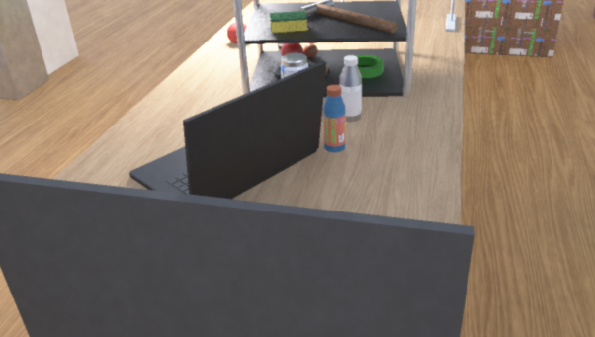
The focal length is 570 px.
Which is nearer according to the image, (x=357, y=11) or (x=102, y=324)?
(x=102, y=324)

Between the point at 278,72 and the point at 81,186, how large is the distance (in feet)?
2.494

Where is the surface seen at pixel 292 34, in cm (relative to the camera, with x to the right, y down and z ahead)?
(-1.3, -33.4, 141.6)

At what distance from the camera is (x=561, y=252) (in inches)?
75.38

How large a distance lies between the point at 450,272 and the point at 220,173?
0.438 m

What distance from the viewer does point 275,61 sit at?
5.435ft

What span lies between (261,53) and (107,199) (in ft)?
2.998

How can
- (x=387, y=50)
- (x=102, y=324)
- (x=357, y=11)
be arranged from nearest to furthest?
1. (x=102, y=324)
2. (x=357, y=11)
3. (x=387, y=50)

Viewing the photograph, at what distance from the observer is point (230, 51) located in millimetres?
1775

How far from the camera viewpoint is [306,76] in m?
1.078

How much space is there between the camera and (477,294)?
1.770 metres

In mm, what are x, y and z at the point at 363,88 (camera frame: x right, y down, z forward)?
(170, -207, 1471)

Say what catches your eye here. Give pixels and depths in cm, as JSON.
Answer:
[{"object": "laptop", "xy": [243, 139], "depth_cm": 103.2}, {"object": "hammer", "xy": [348, 16], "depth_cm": 146.5}, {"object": "bottle", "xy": [334, 120], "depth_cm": 118.1}]

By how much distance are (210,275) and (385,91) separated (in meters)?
0.726

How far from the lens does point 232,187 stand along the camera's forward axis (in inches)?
42.25

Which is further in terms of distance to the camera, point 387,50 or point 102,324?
point 387,50

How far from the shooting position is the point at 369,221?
81.2 cm

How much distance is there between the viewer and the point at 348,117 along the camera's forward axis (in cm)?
133.4
